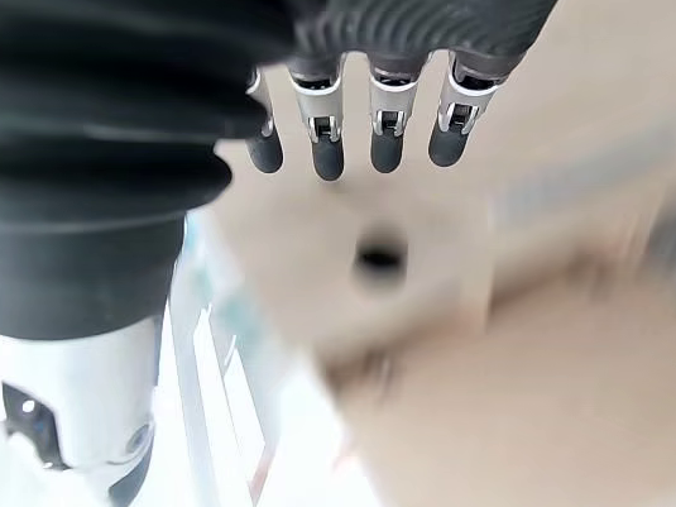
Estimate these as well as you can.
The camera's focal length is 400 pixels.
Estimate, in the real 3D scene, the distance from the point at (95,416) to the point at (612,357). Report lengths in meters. Approximately 1.050 m.
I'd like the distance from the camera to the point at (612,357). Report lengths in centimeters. Approximately 91.2 cm.
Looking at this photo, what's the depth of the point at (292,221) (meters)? Approximately 0.490 m.
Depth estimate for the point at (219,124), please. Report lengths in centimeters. Approximately 6.5 cm.
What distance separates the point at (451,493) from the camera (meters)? Approximately 0.725 m.
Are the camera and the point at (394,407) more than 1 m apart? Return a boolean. False
